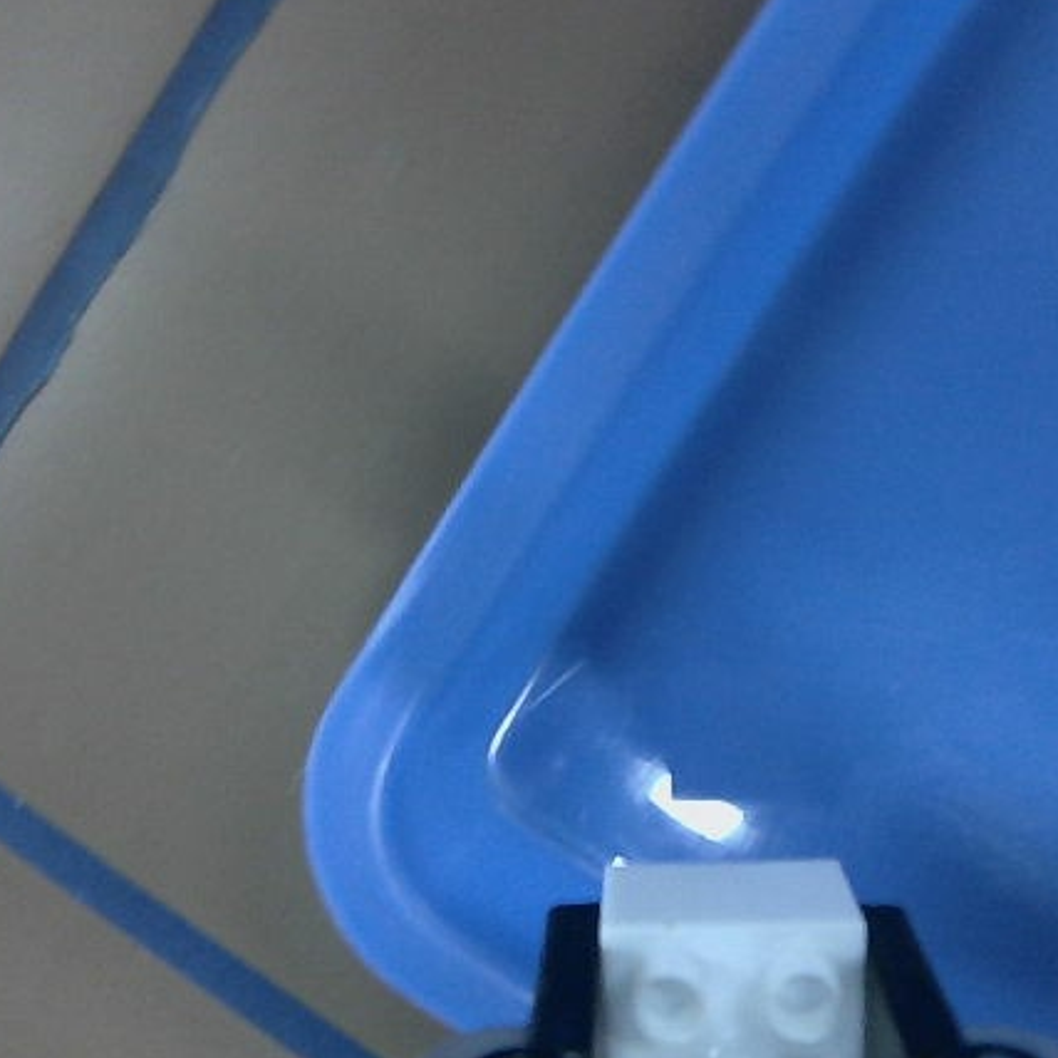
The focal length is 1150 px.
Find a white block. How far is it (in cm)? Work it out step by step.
Position in the image: (737, 992)
Edges: (598, 1001), (865, 1001)
Size in pixels = 865 - 598 = 267 px
True size ≈ 3.2 cm
Depth = focal length × true size / size in pixels = 1150 × 3.2 / 267 = 13.8 cm
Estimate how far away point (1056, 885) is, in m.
0.212
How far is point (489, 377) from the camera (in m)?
0.211
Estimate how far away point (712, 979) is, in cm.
13.8
